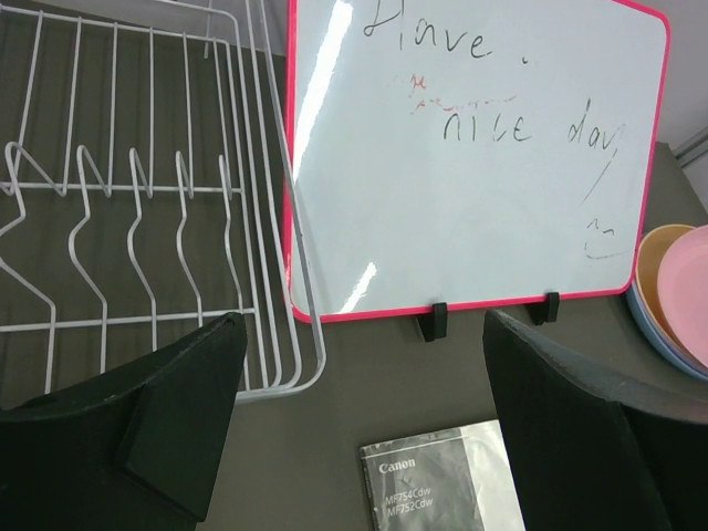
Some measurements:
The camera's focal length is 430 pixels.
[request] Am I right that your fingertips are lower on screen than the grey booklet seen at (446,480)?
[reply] no
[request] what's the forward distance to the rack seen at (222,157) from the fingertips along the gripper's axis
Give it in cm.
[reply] ~25.3 centimetres
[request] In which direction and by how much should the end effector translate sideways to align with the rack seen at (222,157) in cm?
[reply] left: 13.1 centimetres
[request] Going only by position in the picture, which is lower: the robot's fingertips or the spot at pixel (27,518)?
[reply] the spot at pixel (27,518)
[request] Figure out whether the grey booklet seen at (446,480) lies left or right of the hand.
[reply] right
